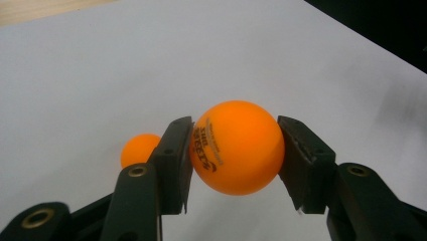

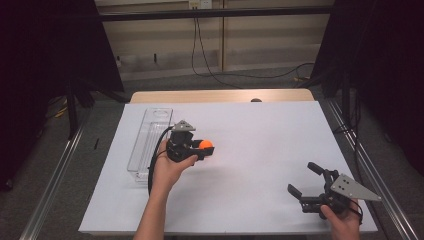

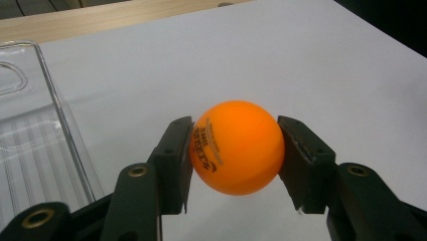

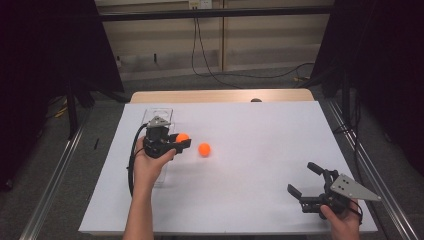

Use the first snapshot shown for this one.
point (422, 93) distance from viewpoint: 35.7 cm.
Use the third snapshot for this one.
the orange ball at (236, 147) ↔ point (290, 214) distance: 17.1 cm.
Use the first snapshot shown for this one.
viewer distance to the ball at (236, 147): 6.9 cm.
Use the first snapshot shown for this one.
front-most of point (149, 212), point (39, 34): Point (149, 212).
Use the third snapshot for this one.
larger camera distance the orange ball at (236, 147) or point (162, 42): Point (162, 42).
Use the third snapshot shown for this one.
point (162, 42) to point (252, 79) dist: 13.9 cm.
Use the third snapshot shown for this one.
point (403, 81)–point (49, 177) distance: 50.7 cm.
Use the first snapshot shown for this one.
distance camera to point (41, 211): 5.5 cm.
